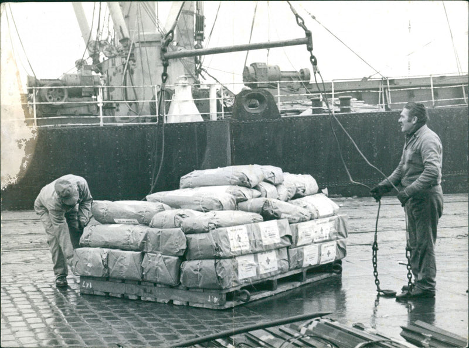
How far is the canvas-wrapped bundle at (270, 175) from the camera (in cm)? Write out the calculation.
Edge pixels: (263, 174), (283, 174)
Actual size ~ 27.9 cm
Size in pixels = 283 - 263 = 20 px
Focal length ~ 560 px
Depth = focal length * actual size / size in pixels = 560 * 27.9 / 20 = 781.2 cm
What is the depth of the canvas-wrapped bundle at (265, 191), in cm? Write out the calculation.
Edge pixels: (255, 188), (277, 192)
Actual size ~ 30.8 cm
Size in pixels = sqrt((277 - 255)**2 + (192 - 188)**2) = 22 px
Depth = focal length * actual size / size in pixels = 560 * 30.8 / 22 = 784.0 cm
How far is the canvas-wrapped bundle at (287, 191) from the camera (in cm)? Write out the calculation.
Edge pixels: (276, 188), (296, 188)
Actual size ~ 27.7 cm
Size in pixels = 296 - 276 = 20 px
Depth = focal length * actual size / size in pixels = 560 * 27.7 / 20 = 775.6 cm
